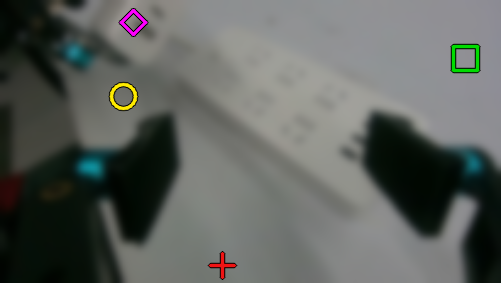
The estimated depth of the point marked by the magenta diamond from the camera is 17 centimetres.
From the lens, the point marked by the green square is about 24 centimetres away.
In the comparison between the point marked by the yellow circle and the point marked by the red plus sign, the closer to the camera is the point marked by the red plus sign.
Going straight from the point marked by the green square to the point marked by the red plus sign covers 28 centimetres.
